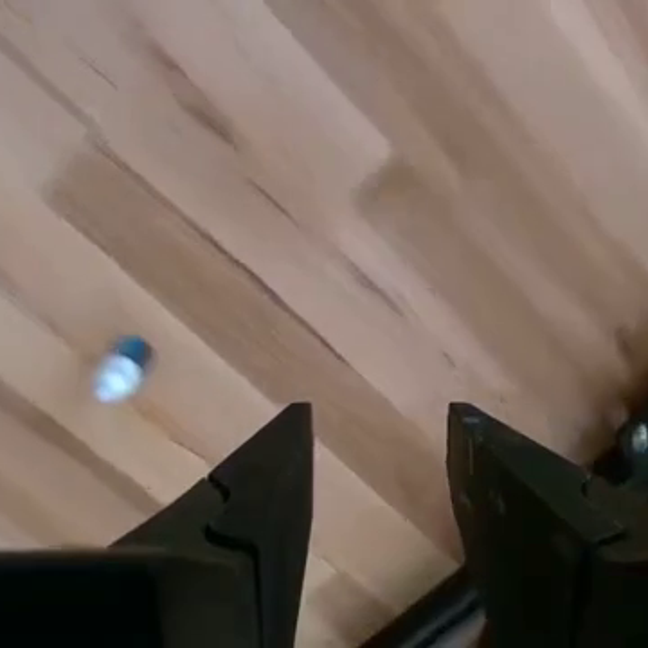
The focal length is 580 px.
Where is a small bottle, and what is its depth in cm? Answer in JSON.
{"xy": [123, 369], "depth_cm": 26.3}
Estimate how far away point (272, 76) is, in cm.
25.3
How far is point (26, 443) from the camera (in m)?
0.304
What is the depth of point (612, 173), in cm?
27.1
